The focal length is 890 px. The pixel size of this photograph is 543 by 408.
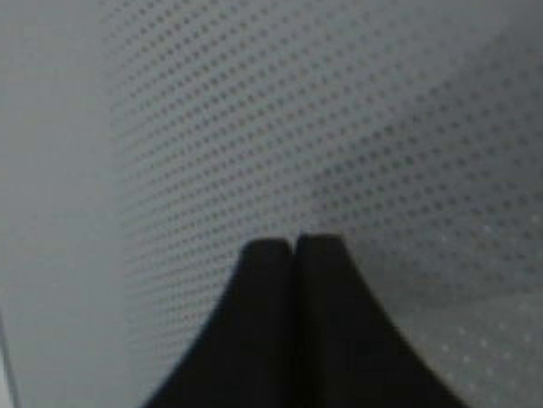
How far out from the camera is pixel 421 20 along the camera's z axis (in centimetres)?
10.1

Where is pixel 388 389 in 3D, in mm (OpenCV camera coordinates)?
(11, 17, 83)

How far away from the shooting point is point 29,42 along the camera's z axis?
6.12 inches

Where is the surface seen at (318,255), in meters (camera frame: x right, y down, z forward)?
(0.006, 0.006, 0.111)

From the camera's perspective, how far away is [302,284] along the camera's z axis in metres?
0.105

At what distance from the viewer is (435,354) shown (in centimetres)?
12.1

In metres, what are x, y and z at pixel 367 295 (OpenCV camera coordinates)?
(0.011, 0.010, 0.101)

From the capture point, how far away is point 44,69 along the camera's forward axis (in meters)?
0.157

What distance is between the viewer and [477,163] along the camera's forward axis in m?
0.104

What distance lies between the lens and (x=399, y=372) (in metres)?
0.086

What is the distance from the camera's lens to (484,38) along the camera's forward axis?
3.80 inches

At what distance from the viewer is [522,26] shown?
9.3 cm
